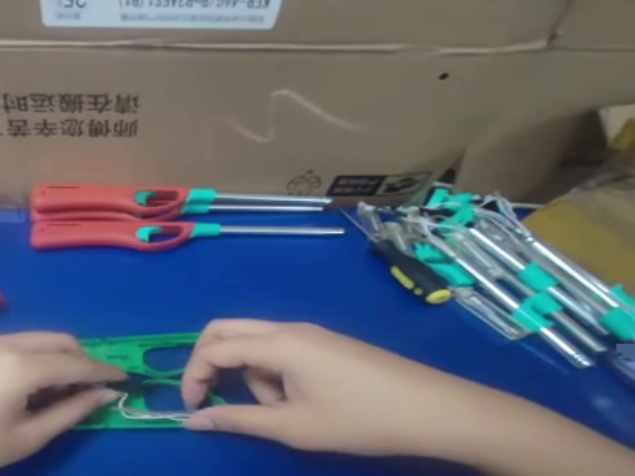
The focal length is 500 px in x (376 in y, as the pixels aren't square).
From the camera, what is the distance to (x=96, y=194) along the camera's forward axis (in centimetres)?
38.9

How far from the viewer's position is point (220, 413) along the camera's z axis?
0.810ft

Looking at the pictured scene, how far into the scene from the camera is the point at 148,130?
0.385m

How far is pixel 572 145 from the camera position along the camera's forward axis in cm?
57.1

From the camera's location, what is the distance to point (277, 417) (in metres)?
0.231

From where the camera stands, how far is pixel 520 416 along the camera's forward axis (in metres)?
0.241

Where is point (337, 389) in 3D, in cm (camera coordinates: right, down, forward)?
(1.0, 8.8, 23.0)

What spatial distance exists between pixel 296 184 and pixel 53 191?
21.4 centimetres

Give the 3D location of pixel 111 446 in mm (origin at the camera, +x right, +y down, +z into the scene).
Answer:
(-98, 141, 226)

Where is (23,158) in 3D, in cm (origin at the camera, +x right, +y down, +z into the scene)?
(-22.5, -9.1, 36.4)

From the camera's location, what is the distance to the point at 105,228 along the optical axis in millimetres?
378

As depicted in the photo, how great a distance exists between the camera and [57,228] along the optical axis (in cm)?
36.0

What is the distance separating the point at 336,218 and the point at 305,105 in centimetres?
14.2

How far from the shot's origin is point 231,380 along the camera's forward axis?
0.925 feet
